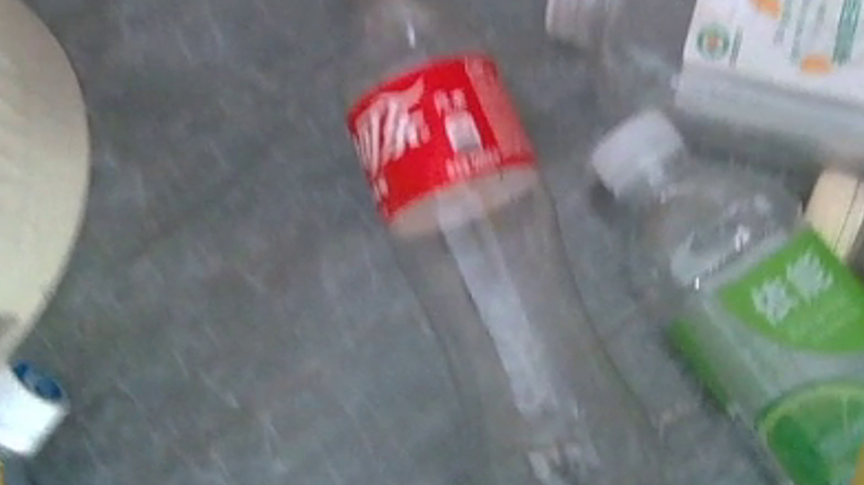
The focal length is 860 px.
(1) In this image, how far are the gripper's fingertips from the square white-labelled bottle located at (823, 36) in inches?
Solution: 10.1 inches
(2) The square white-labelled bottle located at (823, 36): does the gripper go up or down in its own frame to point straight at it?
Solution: down
